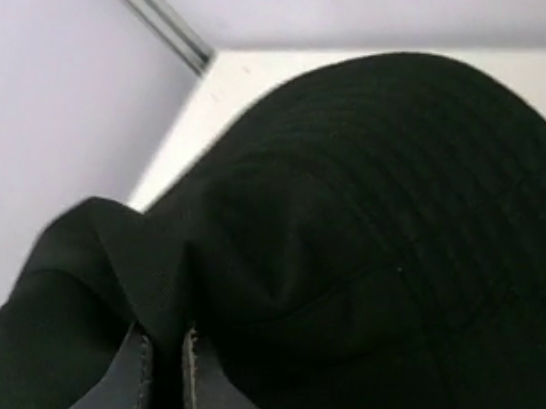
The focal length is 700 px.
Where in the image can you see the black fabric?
[405,229]

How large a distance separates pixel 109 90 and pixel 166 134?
0.11m

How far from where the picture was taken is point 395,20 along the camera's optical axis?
0.71 meters

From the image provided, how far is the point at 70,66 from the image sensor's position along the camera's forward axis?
33.18 inches

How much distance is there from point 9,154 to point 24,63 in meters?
0.11

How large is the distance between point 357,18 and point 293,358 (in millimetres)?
622

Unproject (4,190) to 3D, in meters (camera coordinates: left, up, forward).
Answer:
(0.320, 0.019, 0.802)

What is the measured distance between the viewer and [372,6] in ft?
2.31

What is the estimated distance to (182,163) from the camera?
0.83 metres

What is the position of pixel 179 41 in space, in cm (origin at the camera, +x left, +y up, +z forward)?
(12.7, 21.4, 92.9)

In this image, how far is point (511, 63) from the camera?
2.122 ft

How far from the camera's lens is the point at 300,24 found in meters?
0.79

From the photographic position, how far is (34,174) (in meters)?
0.83

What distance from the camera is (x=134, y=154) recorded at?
93.1cm
